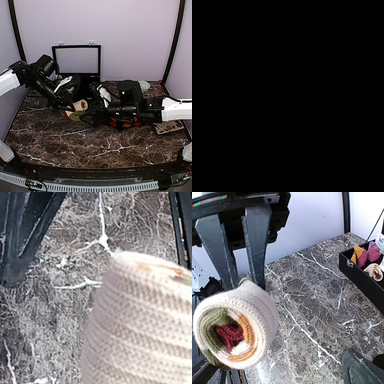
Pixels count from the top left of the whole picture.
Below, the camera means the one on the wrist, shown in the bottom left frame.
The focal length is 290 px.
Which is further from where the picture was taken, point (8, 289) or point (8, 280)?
point (8, 289)

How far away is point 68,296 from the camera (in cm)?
38.8

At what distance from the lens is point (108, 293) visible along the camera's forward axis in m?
0.072

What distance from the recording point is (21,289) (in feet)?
1.260

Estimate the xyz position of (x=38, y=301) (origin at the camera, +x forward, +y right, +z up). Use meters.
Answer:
(0.381, -0.076, -0.018)

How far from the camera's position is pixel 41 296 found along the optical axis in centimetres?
38.3

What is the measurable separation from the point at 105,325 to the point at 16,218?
7.8 centimetres

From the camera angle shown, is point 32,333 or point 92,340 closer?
point 92,340

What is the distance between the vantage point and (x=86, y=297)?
1.278ft

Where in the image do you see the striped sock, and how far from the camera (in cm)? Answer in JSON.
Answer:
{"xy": [158, 344], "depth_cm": 6.5}

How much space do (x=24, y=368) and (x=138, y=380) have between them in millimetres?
309

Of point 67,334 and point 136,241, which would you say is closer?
point 67,334

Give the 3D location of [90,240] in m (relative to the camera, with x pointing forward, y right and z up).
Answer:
(0.418, -0.008, 0.068)

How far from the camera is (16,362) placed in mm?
352

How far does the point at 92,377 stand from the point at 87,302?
311mm

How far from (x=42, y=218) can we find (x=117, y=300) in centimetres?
9.8

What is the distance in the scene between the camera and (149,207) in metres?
0.448

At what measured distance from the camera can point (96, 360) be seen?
75 mm
